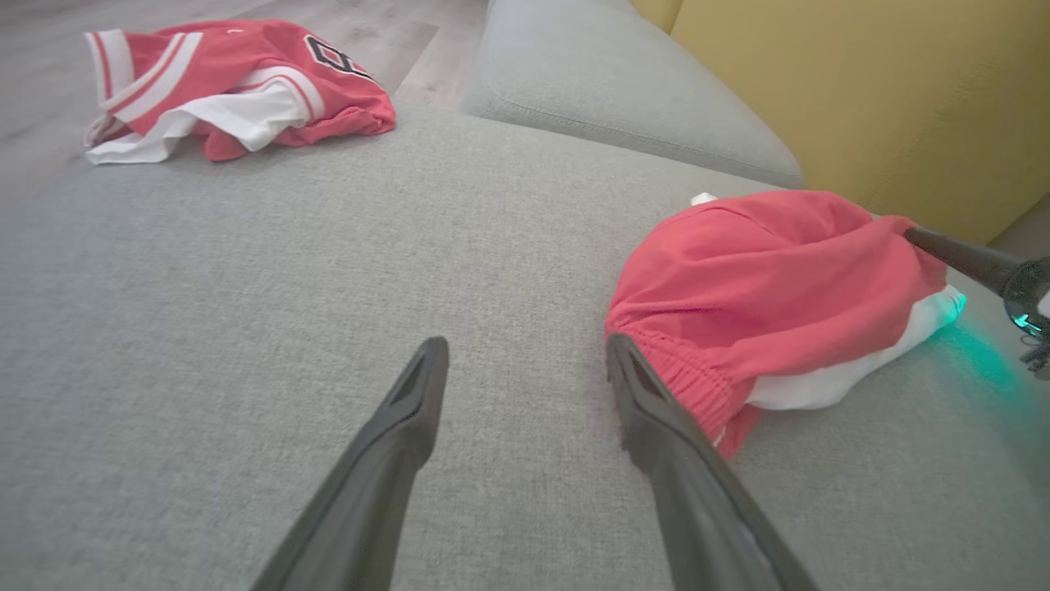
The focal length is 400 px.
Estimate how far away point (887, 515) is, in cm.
17.6
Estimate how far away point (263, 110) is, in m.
0.247
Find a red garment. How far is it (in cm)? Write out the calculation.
Location: (774, 281)
Edges: (710, 203), (821, 366)
Apparent size = √((821 − 710)² + (366 − 203)²) = 197 px
True size ≈ 9.1 cm
Depth = focal length × true size ÷ apparent size = 400 × 9.1 ÷ 197 = 18.5 cm
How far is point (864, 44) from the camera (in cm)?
61.1
